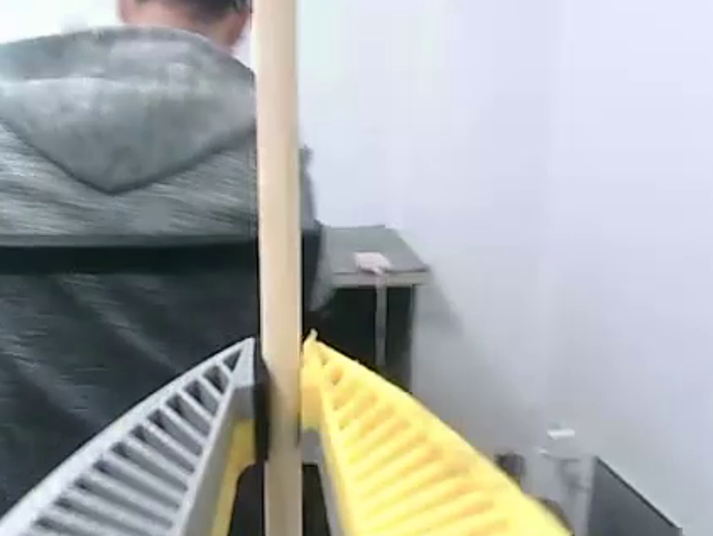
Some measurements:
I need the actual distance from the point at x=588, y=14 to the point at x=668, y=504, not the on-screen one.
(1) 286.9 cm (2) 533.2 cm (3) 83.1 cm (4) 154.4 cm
(3)
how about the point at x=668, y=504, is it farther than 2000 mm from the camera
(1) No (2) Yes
(1)
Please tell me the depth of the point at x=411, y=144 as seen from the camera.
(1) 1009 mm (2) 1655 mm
(2)
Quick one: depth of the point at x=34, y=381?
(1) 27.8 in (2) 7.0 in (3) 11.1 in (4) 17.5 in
(1)
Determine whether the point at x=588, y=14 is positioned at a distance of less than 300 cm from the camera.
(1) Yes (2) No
(1)
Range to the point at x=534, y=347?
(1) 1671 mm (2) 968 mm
(1)
